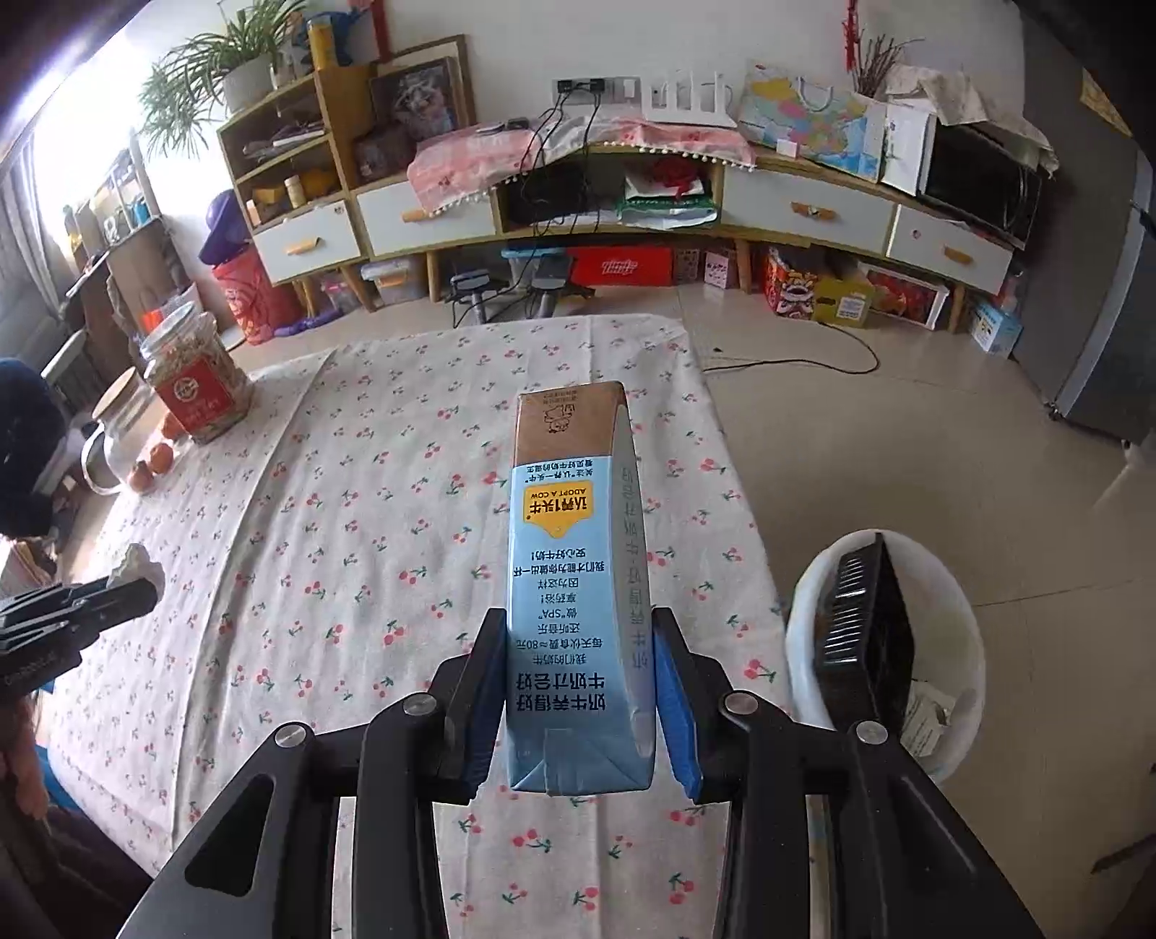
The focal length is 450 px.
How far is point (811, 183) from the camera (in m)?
0.738
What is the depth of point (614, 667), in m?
0.094
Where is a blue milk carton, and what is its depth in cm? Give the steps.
Location: (574, 578)
Edge pixels: (509, 589), (649, 589)
Apparent span = 649 - 509 = 140 px
Real span ~ 3.4 cm
Depth = focal length * real span / apparent span = 450 * 3.4 / 140 = 10.9 cm
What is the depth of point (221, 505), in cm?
31.7
